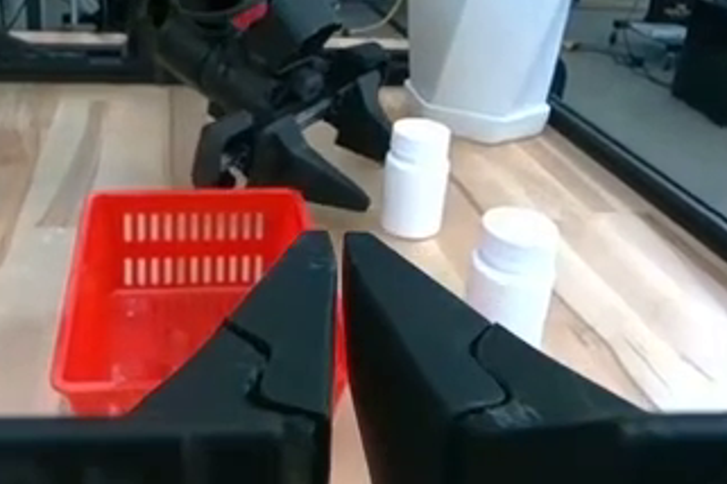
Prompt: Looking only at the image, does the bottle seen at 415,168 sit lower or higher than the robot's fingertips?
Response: higher

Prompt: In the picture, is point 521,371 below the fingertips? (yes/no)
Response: yes

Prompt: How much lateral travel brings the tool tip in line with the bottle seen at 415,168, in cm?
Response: 7.1 cm right

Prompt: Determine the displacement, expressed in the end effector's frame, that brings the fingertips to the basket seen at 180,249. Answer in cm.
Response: 6.7 cm left, 13.7 cm down, 25.8 cm forward

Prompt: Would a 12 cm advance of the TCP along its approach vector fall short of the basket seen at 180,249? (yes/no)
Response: yes

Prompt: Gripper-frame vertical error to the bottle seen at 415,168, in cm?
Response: 11.8 cm down

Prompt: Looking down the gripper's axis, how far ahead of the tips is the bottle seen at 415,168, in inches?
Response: 12.9 in

